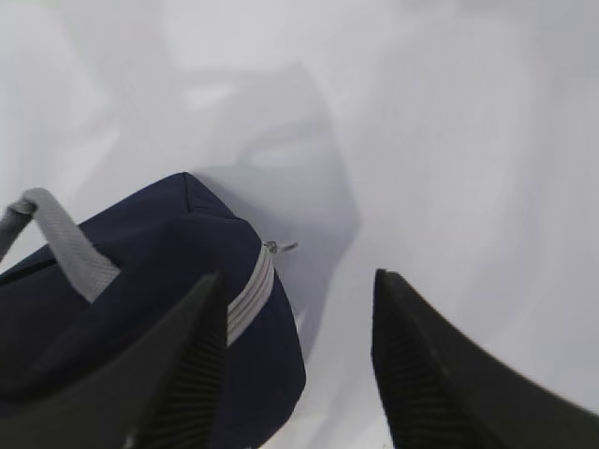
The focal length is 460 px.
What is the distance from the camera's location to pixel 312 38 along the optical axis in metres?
0.387

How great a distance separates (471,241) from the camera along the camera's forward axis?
339 millimetres

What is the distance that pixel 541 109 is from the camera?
0.335 m

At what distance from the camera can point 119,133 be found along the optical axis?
16.70 inches

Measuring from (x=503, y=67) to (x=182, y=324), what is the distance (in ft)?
1.092

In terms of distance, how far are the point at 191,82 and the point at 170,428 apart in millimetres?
377

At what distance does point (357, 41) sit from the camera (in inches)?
14.79

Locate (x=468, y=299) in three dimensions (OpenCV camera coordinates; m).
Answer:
(0.121, 0.067, 0.336)

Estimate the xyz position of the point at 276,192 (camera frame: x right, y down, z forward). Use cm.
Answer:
(-2.1, -1.3, 38.1)

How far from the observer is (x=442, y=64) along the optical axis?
356mm

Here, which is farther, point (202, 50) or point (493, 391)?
point (202, 50)

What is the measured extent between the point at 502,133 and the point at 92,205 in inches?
13.90

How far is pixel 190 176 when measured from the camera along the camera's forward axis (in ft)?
1.291

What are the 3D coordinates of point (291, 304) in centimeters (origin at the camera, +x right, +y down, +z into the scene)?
(-0.8, 7.8, 36.7)

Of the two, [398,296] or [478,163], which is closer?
[398,296]

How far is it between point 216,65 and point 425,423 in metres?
0.379

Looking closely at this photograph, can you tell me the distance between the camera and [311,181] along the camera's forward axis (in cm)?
37.5

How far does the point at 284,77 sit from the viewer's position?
0.391 metres

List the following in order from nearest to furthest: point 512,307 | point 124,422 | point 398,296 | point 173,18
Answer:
point 124,422
point 398,296
point 512,307
point 173,18

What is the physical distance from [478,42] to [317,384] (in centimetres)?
28.9

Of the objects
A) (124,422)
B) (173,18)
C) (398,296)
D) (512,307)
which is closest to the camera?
(124,422)

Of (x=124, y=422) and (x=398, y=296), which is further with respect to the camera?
(x=398, y=296)

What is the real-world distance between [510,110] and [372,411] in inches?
9.64
